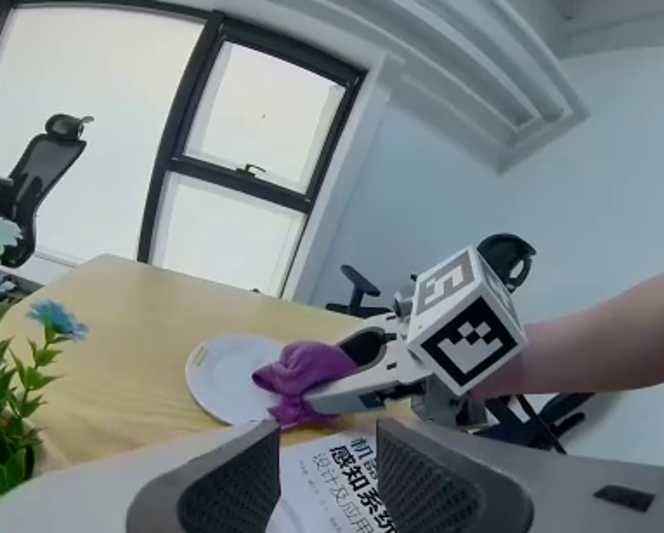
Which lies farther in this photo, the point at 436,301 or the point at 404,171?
the point at 404,171

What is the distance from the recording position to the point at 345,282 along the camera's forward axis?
151.8 centimetres

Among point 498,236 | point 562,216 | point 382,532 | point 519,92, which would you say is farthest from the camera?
point 519,92

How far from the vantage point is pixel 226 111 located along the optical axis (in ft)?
4.469

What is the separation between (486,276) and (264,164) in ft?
5.152

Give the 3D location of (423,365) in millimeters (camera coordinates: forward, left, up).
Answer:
(182, -69, -73)

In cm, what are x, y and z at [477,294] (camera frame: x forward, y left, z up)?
(15.3, -9.2, -1.6)

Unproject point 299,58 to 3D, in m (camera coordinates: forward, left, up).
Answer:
(1.301, 0.180, 1.188)

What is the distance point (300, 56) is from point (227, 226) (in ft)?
3.579

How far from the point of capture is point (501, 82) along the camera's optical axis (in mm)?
1252

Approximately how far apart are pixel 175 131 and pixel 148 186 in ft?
1.151

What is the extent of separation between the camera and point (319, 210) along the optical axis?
1.428 metres

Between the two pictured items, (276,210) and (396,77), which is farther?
(276,210)

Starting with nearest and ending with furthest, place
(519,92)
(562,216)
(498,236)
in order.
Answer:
1. (498,236)
2. (562,216)
3. (519,92)

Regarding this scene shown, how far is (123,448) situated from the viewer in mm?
146

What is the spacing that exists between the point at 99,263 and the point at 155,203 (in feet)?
3.892

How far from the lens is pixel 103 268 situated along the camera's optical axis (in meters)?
0.374

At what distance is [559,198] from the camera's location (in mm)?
1165

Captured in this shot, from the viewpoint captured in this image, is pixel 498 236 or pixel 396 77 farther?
pixel 396 77

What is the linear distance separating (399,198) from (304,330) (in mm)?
1212

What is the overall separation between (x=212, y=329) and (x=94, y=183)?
167.1cm

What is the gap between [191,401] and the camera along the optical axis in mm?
223

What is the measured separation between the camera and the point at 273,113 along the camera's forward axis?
143.2 cm
